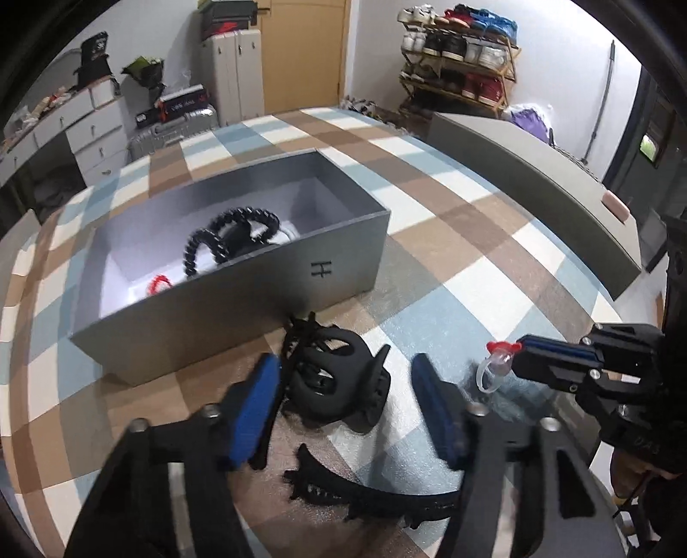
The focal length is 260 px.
Relative to the camera, is the spot at x=285, y=419 nearer than the spot at x=139, y=189?
Yep
From where the camera stands, is the spot at x=326, y=371 or the spot at x=306, y=154 closer?
Closer: the spot at x=326, y=371
What is the depth value of the spot at x=424, y=116?
Somewhere near 125.3 cm.
Camera-to-spot at x=211, y=364 range?
About 14.2 cm.
Find the distance between the spot at x=139, y=189 and the spot at x=211, y=364.
Somewhere around 30.6 cm.
What's the range from the camera to the spot at x=319, y=274?
The camera is 14.2 cm from the spot at x=319, y=274.
distance the spot at x=306, y=154 and the spot at x=285, y=419
Straight line: 18.0 cm.
Please give distance of the spot at x=319, y=274 from the spot at x=326, y=371.
5.2 cm or so.
